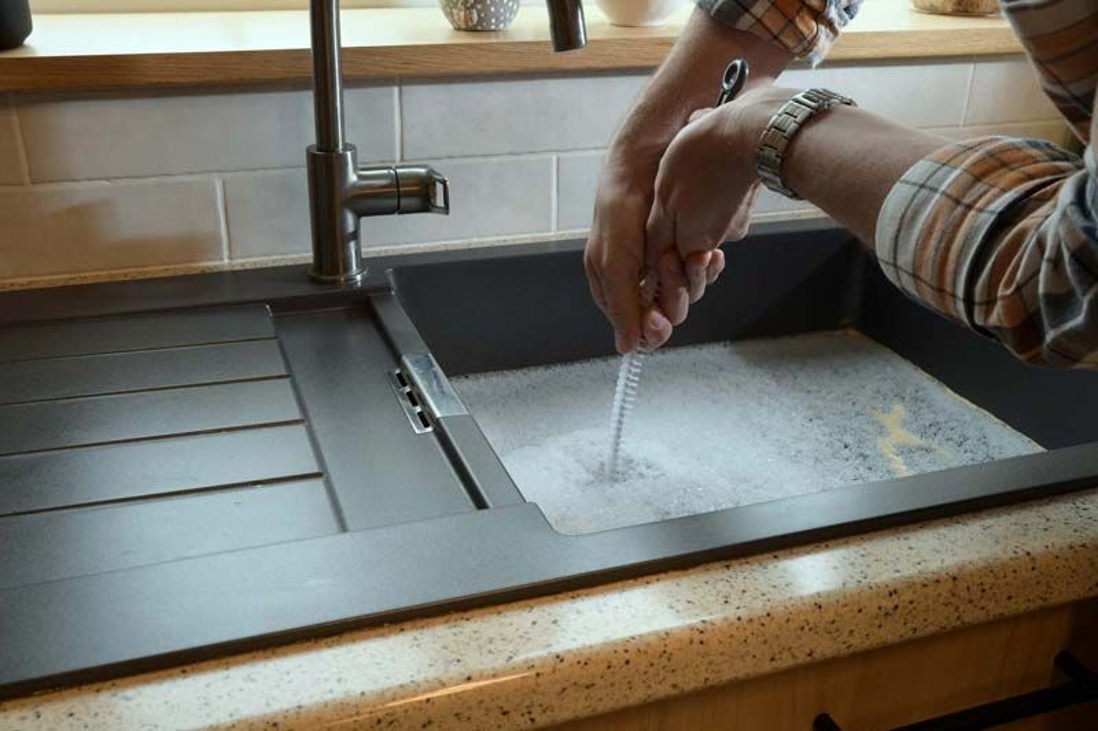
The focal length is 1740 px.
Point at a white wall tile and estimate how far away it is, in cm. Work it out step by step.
Pixel: (190, 130)
Opposite edges: (25, 139), (393, 122)
Size in pixels = √((393 − 25)² + (139 − 122)²) = 368 px
Real size ≈ 26.5 cm
Distance from the camera = focal length × real size ÷ size in pixels = 1740 × 26.5 ÷ 368 = 125.3 cm
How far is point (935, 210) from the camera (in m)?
0.88
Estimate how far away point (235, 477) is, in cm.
100.6
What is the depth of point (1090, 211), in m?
0.81
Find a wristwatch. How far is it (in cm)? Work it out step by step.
Pixel: (788, 130)
Opposite edges: (761, 178), (821, 89)
Size in pixels = √((821 − 761)² + (178 − 89)²) = 107 px
Real size ≈ 6.0 cm
Distance from the camera = focal length × real size ÷ size in pixels = 1740 × 6.0 ÷ 107 = 97.6 cm
